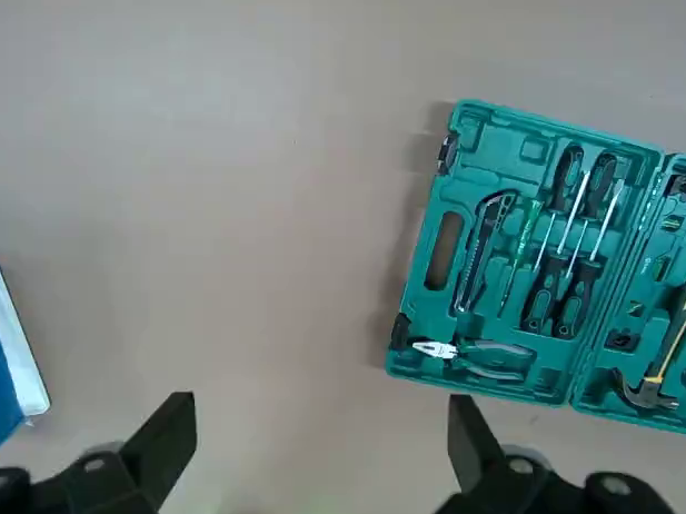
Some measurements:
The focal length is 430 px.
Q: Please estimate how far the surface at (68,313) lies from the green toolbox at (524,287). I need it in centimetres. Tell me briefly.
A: Just about 60.5 cm.
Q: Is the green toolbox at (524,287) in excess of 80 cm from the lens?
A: nope
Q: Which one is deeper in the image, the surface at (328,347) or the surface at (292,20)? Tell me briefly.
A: The surface at (328,347) lies farther out.
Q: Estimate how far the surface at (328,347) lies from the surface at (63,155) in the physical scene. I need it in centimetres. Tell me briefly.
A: About 41.5 cm.
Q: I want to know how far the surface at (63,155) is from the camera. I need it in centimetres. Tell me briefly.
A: Depth: 53.3 cm.
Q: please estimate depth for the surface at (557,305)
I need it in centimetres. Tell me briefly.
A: 54.6 cm from the camera.
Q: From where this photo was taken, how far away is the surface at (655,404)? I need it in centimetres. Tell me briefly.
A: Roughly 58.0 cm from the viewpoint.
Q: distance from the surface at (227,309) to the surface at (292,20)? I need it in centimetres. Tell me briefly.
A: Around 36.6 cm, point to point.
